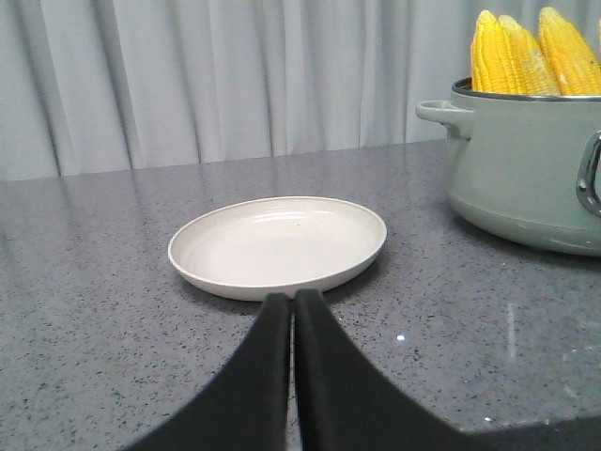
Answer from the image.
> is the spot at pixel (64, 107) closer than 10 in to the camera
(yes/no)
no
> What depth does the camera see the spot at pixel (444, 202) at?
approx. 21.3 in
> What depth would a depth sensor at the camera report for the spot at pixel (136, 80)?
approx. 30.5 in
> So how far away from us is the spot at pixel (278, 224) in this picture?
approx. 19.3 in
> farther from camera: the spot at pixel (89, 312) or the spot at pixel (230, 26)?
the spot at pixel (230, 26)
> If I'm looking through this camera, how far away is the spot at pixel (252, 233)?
approx. 18.8 in
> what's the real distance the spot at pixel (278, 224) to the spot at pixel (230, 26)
approx. 16.5 in
